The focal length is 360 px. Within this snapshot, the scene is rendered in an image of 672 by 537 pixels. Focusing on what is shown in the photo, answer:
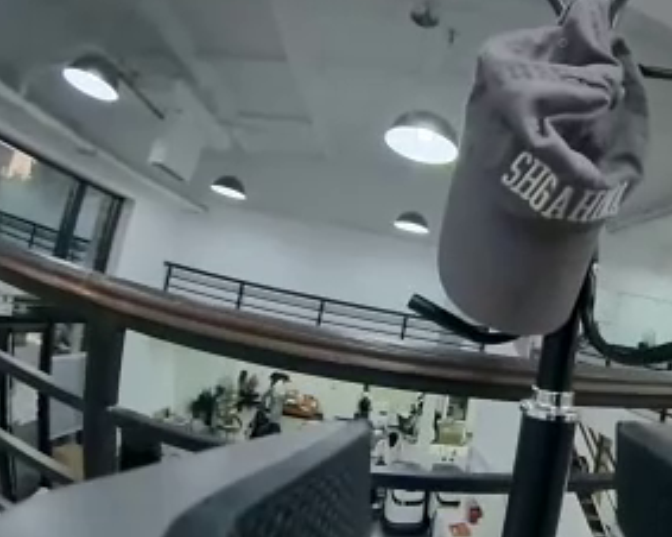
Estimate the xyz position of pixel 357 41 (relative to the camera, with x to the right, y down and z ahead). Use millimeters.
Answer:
(54, -1963, 2920)

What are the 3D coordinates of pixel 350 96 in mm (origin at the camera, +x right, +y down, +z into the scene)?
(59, -1850, 3795)

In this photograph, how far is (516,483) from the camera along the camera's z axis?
252 millimetres

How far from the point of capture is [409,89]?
3.35 m

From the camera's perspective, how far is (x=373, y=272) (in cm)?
632.3

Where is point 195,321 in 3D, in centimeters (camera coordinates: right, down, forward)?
(-23.8, 8.8, 64.6)

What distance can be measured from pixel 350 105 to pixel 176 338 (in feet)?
12.59

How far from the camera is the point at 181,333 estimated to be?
65.1cm

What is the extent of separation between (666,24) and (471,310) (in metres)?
1.38

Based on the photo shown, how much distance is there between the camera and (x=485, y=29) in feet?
7.39

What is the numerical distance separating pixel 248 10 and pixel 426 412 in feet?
20.99

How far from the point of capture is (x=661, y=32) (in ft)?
4.81

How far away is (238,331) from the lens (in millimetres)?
635

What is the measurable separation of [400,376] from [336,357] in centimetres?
10.9

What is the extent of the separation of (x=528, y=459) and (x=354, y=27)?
10.833ft

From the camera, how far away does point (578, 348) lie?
0.24 metres

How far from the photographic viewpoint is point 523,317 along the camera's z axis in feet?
0.71
